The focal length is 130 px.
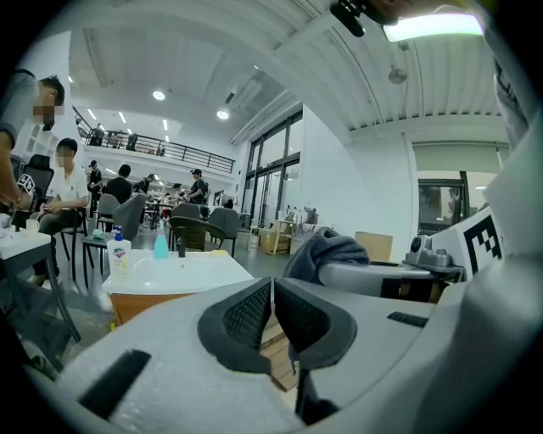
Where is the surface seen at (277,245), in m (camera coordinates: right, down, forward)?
(0.148, 0.639, 2.656)

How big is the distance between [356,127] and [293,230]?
2.48 metres

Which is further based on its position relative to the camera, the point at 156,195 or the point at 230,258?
the point at 156,195

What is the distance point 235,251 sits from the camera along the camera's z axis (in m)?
2.42

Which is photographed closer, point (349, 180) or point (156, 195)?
point (349, 180)

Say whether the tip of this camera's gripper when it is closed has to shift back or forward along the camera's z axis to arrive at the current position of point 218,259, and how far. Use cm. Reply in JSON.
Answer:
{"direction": "forward", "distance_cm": 60.7}

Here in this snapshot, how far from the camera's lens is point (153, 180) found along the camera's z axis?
4.41 m

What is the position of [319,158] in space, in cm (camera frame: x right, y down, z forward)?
(109.1, -126.8, 264.2)

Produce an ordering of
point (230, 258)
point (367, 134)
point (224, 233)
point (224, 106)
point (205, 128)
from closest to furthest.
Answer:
point (230, 258), point (224, 233), point (367, 134), point (224, 106), point (205, 128)

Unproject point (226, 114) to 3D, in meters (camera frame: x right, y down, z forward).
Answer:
(-1.861, -4.229, 4.358)

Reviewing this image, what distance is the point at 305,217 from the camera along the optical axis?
6.670ft

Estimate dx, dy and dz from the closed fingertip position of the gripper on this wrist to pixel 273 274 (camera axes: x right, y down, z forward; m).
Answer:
(0.030, 0.760, 1.555)

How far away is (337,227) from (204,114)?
676.9 centimetres

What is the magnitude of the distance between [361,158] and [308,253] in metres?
2.64

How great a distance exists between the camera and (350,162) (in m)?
2.09

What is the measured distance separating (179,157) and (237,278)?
21.202 ft

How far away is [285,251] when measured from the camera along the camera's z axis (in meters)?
2.81

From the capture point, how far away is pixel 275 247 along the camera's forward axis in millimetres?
2590

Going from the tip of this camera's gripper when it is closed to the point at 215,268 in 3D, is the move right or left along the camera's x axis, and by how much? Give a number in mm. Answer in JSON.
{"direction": "left", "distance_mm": 297}

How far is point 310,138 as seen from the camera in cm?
288.7

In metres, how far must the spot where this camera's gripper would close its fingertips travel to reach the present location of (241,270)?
0.59

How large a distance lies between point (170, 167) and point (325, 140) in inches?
230.21

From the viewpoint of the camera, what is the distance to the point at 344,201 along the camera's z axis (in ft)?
7.06

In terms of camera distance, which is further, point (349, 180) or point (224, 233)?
point (349, 180)

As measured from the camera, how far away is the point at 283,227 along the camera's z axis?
276.7 cm

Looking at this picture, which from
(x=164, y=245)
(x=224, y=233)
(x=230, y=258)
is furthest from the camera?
(x=224, y=233)

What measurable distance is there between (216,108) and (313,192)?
5412 millimetres
